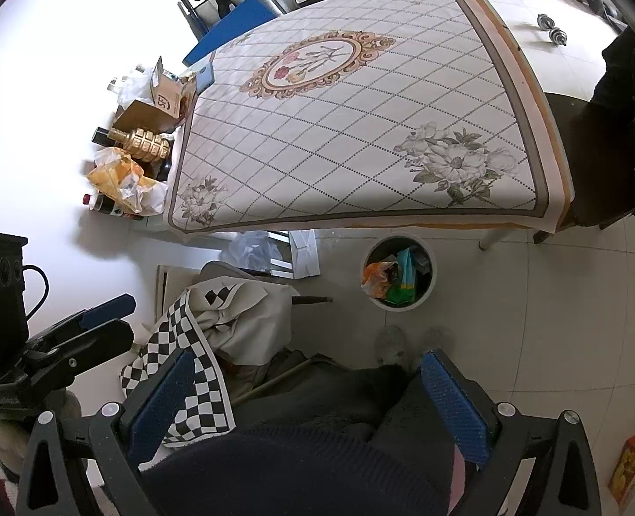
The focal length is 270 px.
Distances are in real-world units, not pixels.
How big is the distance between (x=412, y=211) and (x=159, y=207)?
0.65 meters

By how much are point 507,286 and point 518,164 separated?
30.36 inches

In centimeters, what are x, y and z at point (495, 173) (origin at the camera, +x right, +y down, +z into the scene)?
(26.4, -12.8, 32.5)

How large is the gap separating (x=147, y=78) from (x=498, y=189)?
90.6 centimetres

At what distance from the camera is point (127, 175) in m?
0.53

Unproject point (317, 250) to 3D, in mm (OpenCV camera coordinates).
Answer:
(-1, -35, 1277)

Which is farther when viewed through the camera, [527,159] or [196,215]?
[196,215]

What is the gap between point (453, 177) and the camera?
35.5cm

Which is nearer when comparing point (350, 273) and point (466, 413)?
point (466, 413)

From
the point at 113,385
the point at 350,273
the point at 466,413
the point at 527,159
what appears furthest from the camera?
the point at 350,273

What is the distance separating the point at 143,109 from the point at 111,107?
0.31 meters

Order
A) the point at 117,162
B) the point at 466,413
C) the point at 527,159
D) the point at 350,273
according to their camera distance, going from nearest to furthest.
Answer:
the point at 466,413 → the point at 527,159 → the point at 117,162 → the point at 350,273

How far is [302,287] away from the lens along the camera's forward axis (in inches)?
50.70

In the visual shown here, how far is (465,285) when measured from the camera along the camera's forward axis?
3.171ft

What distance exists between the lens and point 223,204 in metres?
0.56

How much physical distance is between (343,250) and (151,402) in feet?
3.81

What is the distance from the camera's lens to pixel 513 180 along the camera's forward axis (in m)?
0.31

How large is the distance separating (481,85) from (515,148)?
0.453 feet

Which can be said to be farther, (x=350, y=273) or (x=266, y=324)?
(x=350, y=273)

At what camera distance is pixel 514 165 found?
31.2cm

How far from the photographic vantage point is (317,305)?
123.9 centimetres

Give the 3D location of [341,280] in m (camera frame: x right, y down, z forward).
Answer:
(0.107, 0.099, 1.205)

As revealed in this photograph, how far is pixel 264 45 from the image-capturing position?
0.60 metres
